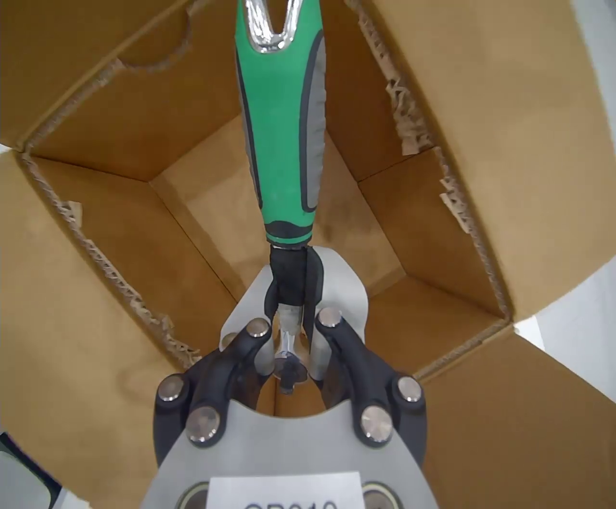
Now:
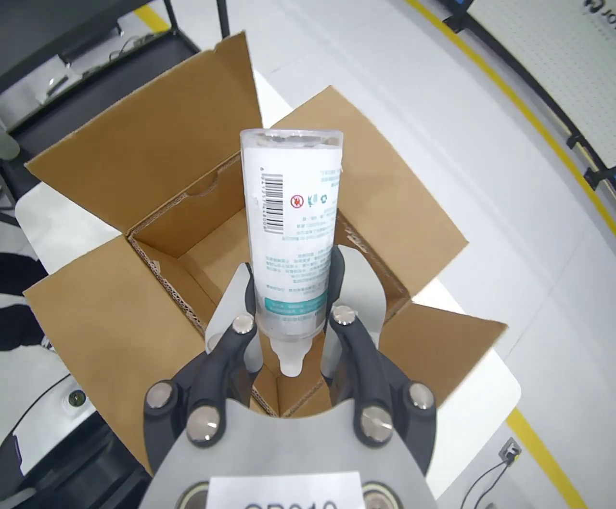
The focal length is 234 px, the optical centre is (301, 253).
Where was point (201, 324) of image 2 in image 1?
[160, 322]
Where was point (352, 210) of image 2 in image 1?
[468, 144]
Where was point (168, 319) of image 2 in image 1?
[99, 314]
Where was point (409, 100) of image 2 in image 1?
out of view
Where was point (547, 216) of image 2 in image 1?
out of view
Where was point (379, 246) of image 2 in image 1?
[496, 225]
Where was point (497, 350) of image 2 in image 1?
hidden
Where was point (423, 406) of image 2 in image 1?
on the gripper
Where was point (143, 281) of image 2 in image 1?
[50, 243]
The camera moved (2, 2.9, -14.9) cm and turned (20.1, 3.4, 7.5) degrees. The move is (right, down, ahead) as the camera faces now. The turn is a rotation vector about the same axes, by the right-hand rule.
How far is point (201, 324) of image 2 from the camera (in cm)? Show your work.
In image 1: (160, 322)
Lens distortion: small
Corrected for the turn = (160, 322) rotated by (-20.1, -3.4, -7.5) degrees = (126, 458)
Shift in y = 458 - 324 = 134 px
Pixels from centre = 458 - 253 = 205 px
Depth = (focal length × move down - pixels from centre × move ahead) / shift = (234 × 2.9 - 205 × (-14.9)) / 134 = (678.6 - (-3054.5)) / 134 = 3733.1 / 134 = 27.9 cm
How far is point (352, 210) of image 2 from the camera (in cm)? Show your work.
In image 1: (468, 144)
Lens distortion: too large to triangulate
Depth by eye ≈ 31.3 cm
